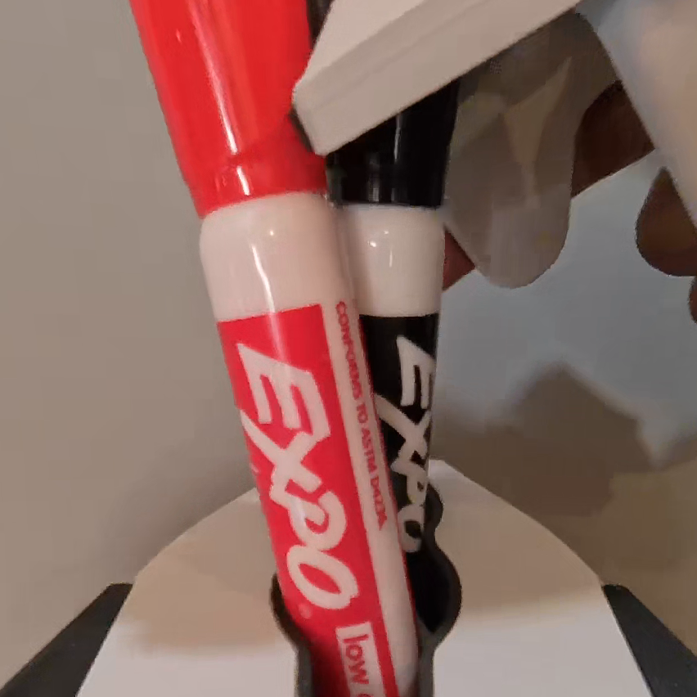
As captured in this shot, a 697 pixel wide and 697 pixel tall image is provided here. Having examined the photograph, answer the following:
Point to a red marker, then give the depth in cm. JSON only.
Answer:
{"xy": [309, 412], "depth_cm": 7.6}

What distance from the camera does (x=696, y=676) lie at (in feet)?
0.23

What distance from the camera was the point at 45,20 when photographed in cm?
21.1

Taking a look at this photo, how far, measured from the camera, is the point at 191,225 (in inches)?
7.62

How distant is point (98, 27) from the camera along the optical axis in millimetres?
214

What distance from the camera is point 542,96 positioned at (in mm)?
128

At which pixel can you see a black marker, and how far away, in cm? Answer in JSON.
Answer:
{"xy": [407, 344], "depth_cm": 8.6}

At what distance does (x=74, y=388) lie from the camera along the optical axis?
167 millimetres

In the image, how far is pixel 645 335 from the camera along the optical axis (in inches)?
8.31
